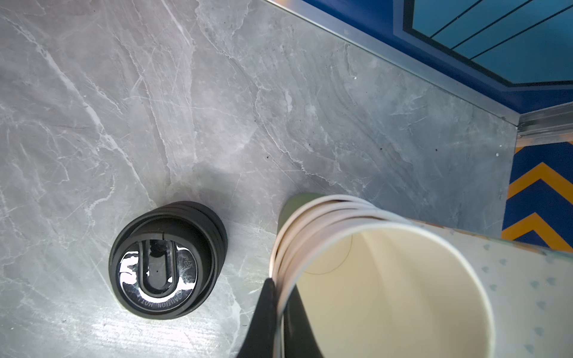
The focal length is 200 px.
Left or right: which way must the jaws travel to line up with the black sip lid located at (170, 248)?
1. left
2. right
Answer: 1.
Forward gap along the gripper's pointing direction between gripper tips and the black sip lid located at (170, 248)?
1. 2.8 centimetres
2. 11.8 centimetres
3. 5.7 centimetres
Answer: 3.
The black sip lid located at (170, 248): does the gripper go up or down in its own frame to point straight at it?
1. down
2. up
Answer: 1.
